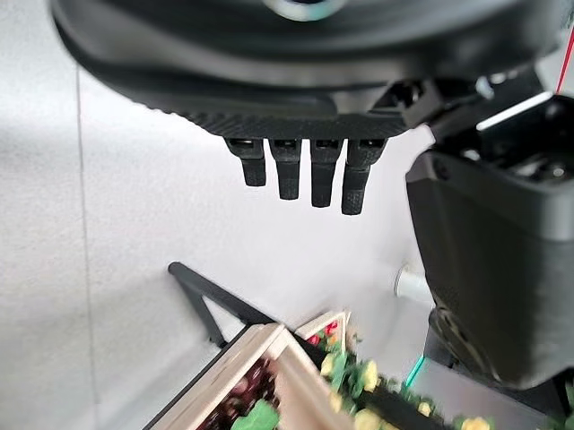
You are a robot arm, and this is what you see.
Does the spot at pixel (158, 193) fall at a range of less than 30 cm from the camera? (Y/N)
N.

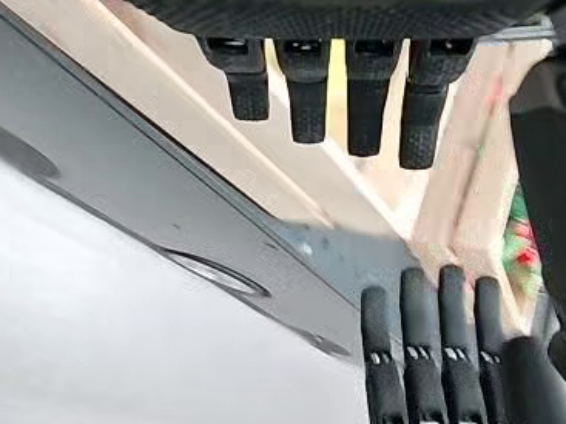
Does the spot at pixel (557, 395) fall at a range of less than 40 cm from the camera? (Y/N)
Y.

